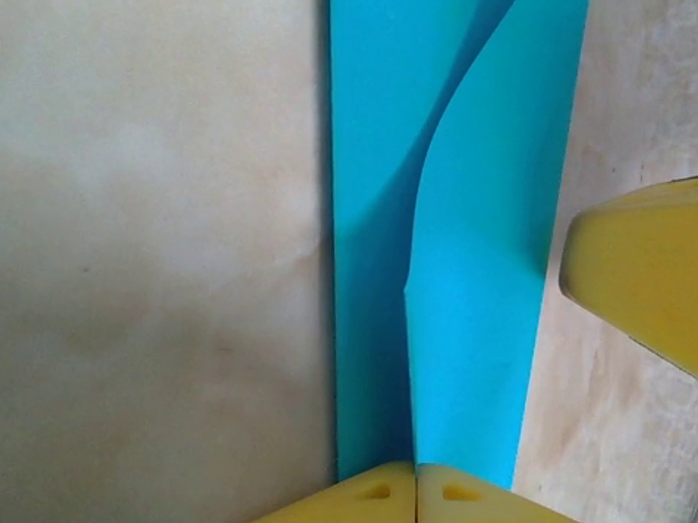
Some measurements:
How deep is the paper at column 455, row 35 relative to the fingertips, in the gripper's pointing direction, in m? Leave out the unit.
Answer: 0.040
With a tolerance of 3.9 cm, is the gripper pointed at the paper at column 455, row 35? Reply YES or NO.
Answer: NO.
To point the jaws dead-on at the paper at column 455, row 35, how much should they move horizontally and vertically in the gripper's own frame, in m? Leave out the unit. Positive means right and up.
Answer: (0.007, 0.067)
